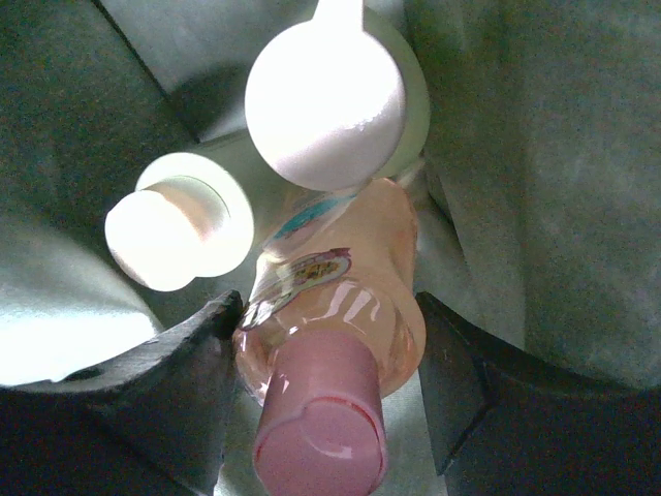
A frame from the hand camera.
- range to the point at 516,450: 6.5 cm
- depth to the orange bottle @ 341,300: 10.4 cm
- larger camera distance the point at 471,455 or the point at 311,134: The point at 311,134
- the pink cap @ 321,435 z distance from camera: 8.1 cm
- depth of the point at 595,369: 8.6 cm
- the point at 475,453 depth estimate: 8.3 cm
- depth to the point at 106,461: 6.0 cm
